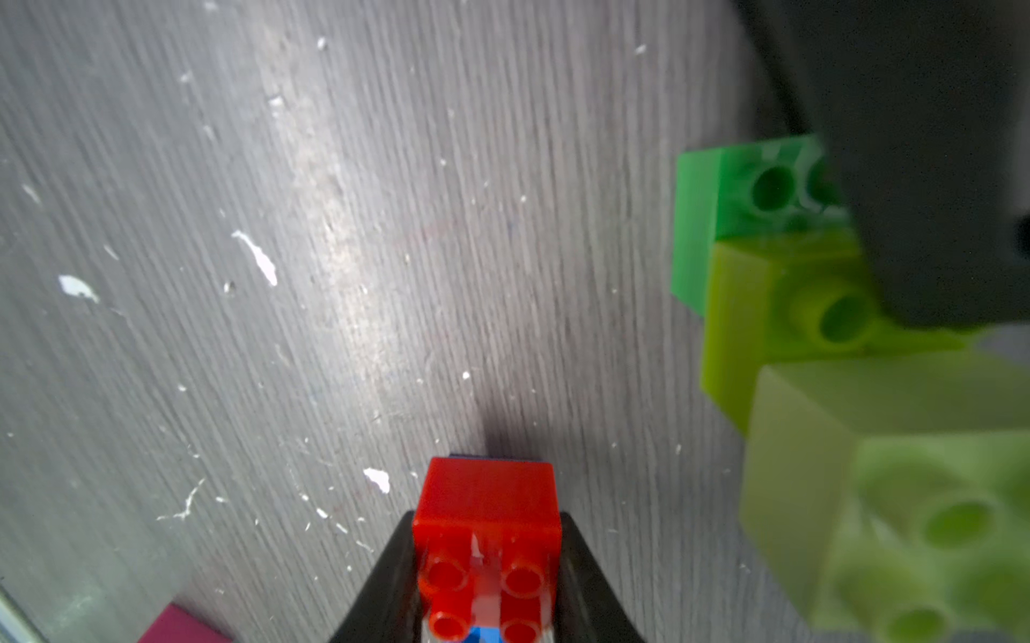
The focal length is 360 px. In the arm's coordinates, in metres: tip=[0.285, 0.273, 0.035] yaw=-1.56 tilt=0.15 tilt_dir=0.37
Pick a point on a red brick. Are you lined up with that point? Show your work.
Red brick: at (491, 484)
Spot straight below the gripper: (502, 529)
Gap right in the picture ≈ -0.003 m
Gap up in the picture ≈ 0.016 m
Picture right, in the arm's axes = (cos(yaw), sin(yaw)) = (cos(-1.56), sin(-1.56)) = (0.011, -1.000)
Picture up, in the arm's axes = (-sin(yaw), cos(yaw)) = (1.000, 0.011)
Move = gap right × picture right + gap up × picture up = -0.003 × (0.011, -1.000) + 0.016 × (1.000, 0.011) = (0.016, 0.003) m
Goal = tip + move = (0.285, 0.273) + (0.016, 0.003) = (0.301, 0.276) m
Distance to move = √(0.016² + 0.003²) = 0.016 m
Lined up (within 0.02 m)? 0.016 < 0.02, so yes
